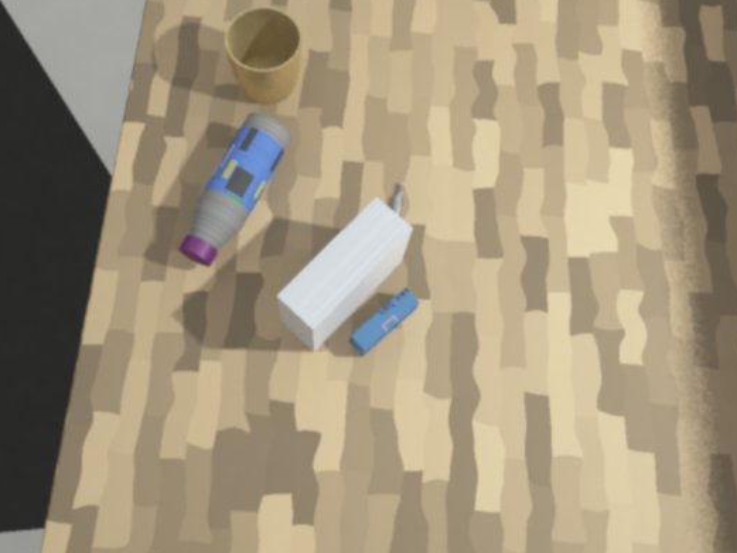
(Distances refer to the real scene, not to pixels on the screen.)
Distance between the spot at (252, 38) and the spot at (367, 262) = 25.9 centimeters
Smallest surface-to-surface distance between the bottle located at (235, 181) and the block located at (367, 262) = 7.2 centimeters
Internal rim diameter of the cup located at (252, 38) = 6.2 centimeters
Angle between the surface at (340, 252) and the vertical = 90°
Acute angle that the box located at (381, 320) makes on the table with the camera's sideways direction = 42°
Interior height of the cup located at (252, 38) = 5.9 centimeters
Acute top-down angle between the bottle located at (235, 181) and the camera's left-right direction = 65°
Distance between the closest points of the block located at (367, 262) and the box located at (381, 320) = 1.5 centimeters
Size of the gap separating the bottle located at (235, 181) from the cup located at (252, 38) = 2.4 centimeters
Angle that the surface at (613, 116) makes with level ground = 0°
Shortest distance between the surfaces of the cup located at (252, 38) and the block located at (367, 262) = 14.7 centimeters
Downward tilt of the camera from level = 72°
